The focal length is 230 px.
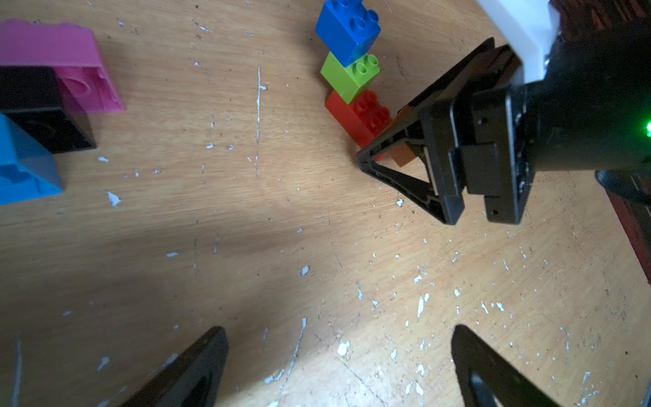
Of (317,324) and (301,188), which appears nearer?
(317,324)

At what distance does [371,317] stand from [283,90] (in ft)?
0.575

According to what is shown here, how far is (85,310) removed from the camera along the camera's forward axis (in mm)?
107

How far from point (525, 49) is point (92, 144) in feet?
0.654

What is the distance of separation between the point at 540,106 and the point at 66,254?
223mm

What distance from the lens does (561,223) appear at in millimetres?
331

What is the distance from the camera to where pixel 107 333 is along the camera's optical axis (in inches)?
4.25

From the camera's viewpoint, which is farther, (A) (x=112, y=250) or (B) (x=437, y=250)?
(B) (x=437, y=250)

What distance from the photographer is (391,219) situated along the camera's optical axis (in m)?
0.195

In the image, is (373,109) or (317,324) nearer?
(317,324)

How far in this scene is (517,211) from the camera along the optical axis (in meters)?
0.106

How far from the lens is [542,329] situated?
24.4 cm

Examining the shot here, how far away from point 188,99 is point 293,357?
16.4cm

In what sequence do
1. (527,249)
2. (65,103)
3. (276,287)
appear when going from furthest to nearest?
(527,249)
(276,287)
(65,103)

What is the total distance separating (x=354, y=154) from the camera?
0.648 ft

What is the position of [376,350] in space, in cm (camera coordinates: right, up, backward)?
(3.6, -9.6, -15.8)

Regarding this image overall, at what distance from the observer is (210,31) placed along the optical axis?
0.172 meters

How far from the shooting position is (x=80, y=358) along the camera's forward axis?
10.3cm

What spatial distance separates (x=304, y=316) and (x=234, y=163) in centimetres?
10.3

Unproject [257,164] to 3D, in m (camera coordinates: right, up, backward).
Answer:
(-0.046, 0.024, -0.159)

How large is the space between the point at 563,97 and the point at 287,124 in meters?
0.154

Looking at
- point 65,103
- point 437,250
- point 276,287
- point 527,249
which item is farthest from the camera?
point 527,249

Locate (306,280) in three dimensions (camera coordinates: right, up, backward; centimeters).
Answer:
(-1.2, -4.8, -15.2)
